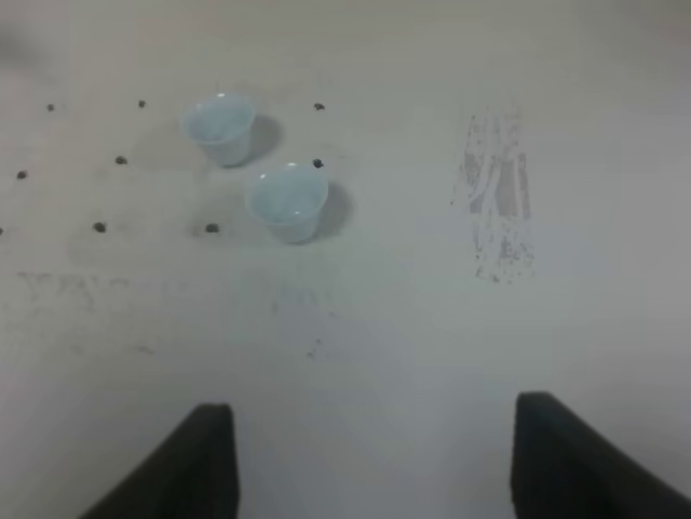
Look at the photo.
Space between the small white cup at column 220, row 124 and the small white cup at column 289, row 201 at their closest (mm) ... 48
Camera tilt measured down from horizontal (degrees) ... 52
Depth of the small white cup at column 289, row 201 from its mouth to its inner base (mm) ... 31
